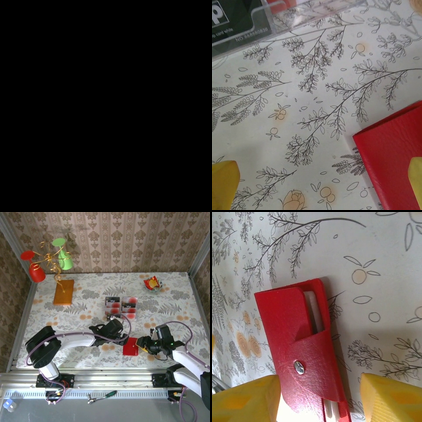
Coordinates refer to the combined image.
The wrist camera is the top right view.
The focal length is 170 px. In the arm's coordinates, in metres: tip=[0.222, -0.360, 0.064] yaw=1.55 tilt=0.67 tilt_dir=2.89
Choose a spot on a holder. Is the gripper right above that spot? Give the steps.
Holder: at (397, 148)
Going straight down, the gripper lands at: (313, 158)
Gap right in the picture ≈ 0.067 m
Gap up in the picture ≈ 0.006 m
Picture right, in the arm's axes = (cos(yaw), sin(yaw)) = (cos(1.55), sin(1.55)) = (0.021, 1.000)
Picture up, in the arm's axes = (-sin(yaw), cos(yaw)) = (-1.000, 0.021)
Move = gap right × picture right + gap up × picture up = 0.067 × (0.021, 1.000) + 0.006 × (-1.000, 0.021) = (-0.005, 0.067) m
Target = tip + move = (0.222, -0.360) + (-0.005, 0.067) = (0.217, -0.293) m
Length of the move = √((-0.005)² + 0.067²) = 0.067 m
Lined up (within 0.02 m)? 0.067 ≥ 0.02, so no
